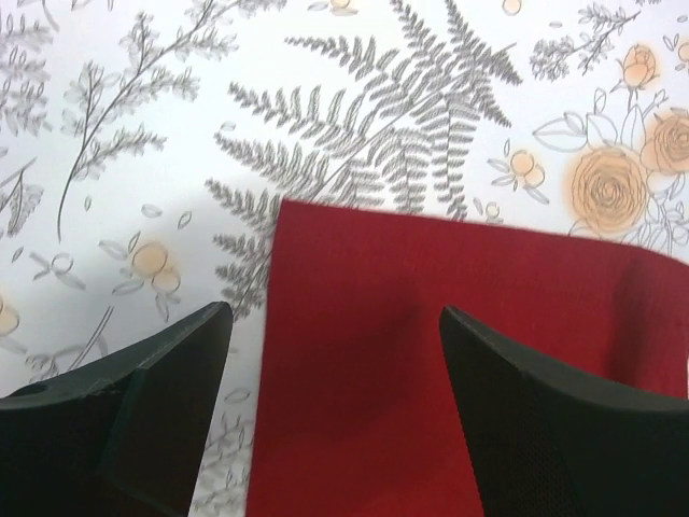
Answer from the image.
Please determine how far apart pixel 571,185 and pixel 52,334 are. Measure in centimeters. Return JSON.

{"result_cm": 21.5}

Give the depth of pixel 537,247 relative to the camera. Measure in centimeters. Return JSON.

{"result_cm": 18.0}

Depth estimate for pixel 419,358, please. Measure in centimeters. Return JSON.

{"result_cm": 17.2}

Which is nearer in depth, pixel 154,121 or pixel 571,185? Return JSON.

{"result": "pixel 154,121"}

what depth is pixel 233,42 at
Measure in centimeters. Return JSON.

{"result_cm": 15.8}

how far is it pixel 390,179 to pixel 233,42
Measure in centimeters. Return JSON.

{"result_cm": 7.9}

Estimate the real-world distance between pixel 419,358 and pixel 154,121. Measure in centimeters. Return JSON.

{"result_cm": 13.7}

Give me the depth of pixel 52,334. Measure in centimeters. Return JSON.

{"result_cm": 15.1}

